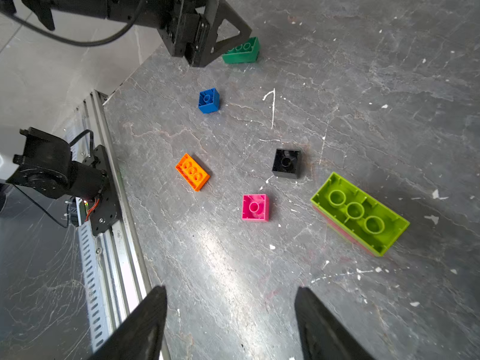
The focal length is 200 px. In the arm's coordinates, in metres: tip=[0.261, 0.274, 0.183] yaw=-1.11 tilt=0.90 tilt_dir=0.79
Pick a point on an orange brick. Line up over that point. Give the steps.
Orange brick: pixel (189, 169)
Spot straight below the gripper: (289, 277)
Gap right in the image ≈ -0.148 m
Gap up in the image ≈ 0.152 m
Image right, in the arm's axes = (cos(yaw), sin(yaw)) = (cos(-1.11), sin(-1.11)) = (0.445, -0.896)
Image up, in the arm's axes = (-sin(yaw), cos(yaw)) = (0.896, 0.445)
Move = gap right × image right + gap up × image up = -0.148 × (0.445, -0.896) + 0.152 × (0.896, 0.445) = (0.070, 0.200) m
Target = tip + move = (0.261, 0.274) + (0.070, 0.200) = (0.331, 0.474) m
Length of the move = √(0.070² + 0.200²) = 0.212 m
Lined up to begin with (within 0.02 m)? 0.212 ≥ 0.02, so no
